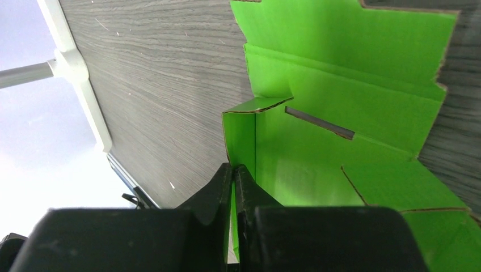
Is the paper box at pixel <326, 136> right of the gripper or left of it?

Right

